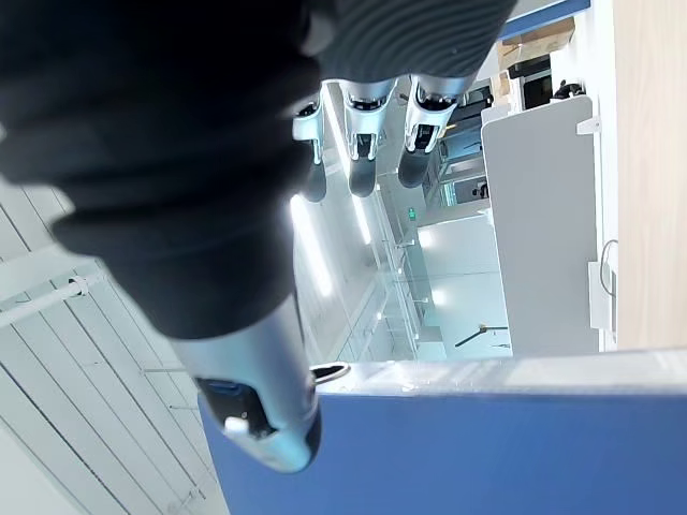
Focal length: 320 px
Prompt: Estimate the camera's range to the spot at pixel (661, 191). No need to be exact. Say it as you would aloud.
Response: twenty-three centimetres

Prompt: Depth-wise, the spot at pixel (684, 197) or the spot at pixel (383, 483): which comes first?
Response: the spot at pixel (383, 483)

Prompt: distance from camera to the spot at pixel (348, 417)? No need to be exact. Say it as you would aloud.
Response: fourteen centimetres

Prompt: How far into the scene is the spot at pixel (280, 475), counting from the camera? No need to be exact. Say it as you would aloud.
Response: sixteen centimetres

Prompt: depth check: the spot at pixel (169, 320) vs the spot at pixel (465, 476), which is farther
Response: the spot at pixel (465, 476)

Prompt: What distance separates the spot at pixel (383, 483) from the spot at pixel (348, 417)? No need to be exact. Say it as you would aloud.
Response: four centimetres

